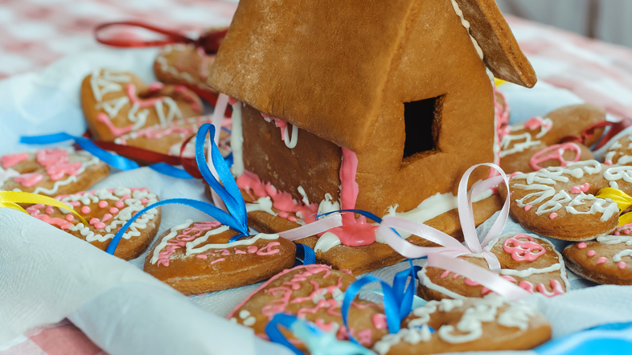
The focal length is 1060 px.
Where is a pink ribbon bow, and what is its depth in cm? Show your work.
Position in the image: (453, 244)
Opposite edges: (381, 222), (527, 292)
Apparent size = √((527 − 381)² + (292 − 222)²) = 162 px
True size ≈ 7.5 cm
Depth = focal length × true size / apparent size = 1060 × 7.5 / 162 = 49.1 cm
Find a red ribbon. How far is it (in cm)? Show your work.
Position in the image: (171, 37)
Opposite edges: (94, 34), (221, 40)
Apparent size = √((221 − 94)² + (40 − 34)²) = 127 px
True size ≈ 8.7 cm
Depth = focal length × true size / apparent size = 1060 × 8.7 / 127 = 72.6 cm
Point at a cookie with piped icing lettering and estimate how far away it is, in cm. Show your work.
Position in the image: (312, 303)
Opposite edges: (248, 296), (383, 312)
Apparent size = √((383 − 248)² + (312 − 296)²) = 136 px
True size ≈ 5.9 cm
Depth = focal length × true size / apparent size = 1060 × 5.9 / 136 = 46.0 cm
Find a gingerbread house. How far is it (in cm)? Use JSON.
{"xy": [365, 75], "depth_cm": 48.6}
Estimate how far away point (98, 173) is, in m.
0.60
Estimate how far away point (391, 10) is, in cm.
48.4
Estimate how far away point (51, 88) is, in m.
0.68
